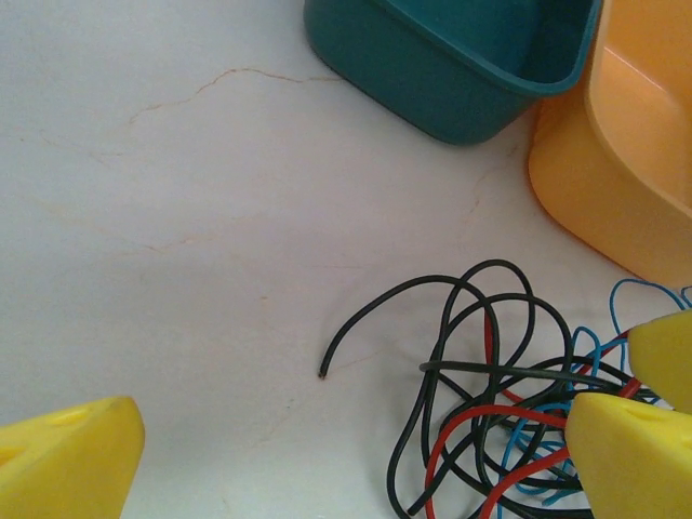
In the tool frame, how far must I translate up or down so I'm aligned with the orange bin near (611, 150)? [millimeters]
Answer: 30 mm up
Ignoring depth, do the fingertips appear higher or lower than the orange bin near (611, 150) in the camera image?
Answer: Lower
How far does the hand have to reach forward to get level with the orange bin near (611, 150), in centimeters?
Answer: 14.4 cm
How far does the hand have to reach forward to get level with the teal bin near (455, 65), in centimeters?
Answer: 15.6 cm
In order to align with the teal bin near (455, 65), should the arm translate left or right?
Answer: Right
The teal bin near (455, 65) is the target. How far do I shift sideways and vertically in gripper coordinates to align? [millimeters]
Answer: 50 mm right, then 68 mm up
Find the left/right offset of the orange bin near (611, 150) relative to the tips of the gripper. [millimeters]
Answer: 129 mm right
